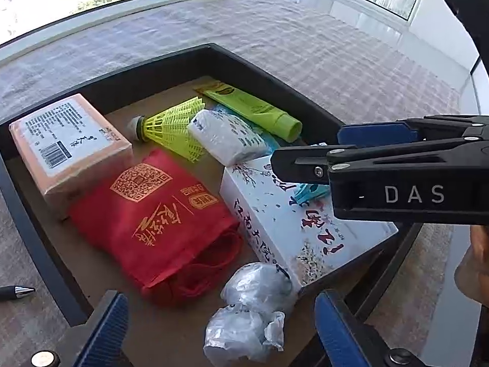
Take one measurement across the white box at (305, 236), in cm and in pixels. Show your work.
Physical size ≈ 12.9 cm
Endpoints: (220, 189), (354, 263)
Size in the image = √((354 - 220)² + (263 - 189)²) = 153 px
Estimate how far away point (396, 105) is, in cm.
48.7
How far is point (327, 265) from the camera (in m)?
0.220
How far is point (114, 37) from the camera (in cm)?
48.0
